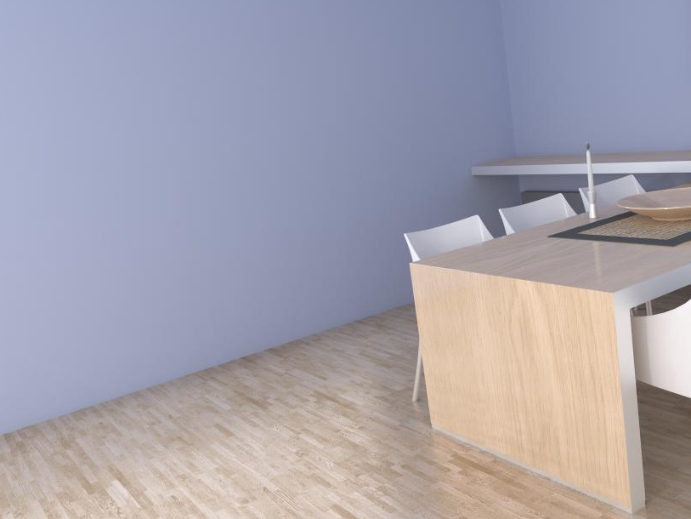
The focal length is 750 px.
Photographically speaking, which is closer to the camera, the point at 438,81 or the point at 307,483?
the point at 307,483

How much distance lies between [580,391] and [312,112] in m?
2.81

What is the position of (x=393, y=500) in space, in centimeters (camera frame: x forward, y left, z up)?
(266, -17, -85)

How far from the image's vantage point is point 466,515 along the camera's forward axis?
2.49m

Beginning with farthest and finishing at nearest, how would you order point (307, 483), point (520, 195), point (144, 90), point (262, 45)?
point (520, 195) → point (262, 45) → point (144, 90) → point (307, 483)

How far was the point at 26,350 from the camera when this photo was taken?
3930 millimetres

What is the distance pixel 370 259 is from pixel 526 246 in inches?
81.1

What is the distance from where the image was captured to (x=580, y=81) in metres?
5.00

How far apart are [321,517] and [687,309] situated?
1384mm

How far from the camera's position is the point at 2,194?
12.5ft

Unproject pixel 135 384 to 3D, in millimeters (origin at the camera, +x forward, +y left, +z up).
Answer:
(4251, 1172, -700)

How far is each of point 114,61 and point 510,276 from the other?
2.57 m

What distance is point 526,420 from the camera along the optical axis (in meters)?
2.67

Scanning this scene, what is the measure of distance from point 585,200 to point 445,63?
5.87ft

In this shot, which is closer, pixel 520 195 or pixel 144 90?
pixel 144 90

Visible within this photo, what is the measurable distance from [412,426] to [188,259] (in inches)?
70.0

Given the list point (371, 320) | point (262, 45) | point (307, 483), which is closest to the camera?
point (307, 483)

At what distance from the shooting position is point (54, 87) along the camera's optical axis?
3.89 m

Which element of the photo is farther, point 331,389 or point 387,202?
point 387,202

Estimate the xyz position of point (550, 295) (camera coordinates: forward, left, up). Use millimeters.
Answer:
(2431, -664, -117)

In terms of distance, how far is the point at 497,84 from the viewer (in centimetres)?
549

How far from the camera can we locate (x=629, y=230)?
9.92ft

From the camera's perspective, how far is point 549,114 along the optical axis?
5.29 m
